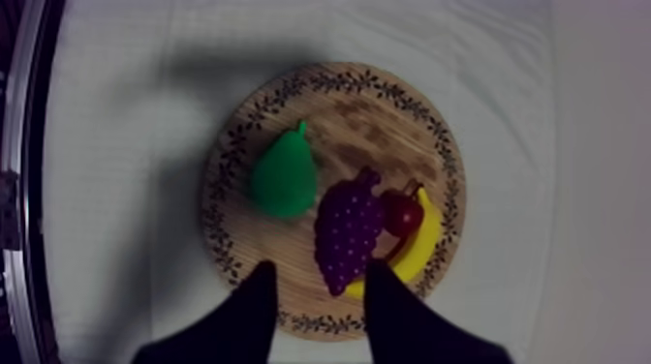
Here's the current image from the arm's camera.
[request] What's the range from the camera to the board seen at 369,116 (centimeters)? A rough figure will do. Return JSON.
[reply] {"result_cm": 41}
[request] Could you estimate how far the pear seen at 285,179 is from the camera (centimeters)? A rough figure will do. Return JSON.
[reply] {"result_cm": 34}
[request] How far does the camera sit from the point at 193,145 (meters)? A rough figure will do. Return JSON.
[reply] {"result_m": 0.35}
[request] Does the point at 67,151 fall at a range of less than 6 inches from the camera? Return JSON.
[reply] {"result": false}
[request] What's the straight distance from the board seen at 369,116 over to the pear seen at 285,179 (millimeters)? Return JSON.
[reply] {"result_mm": 127}
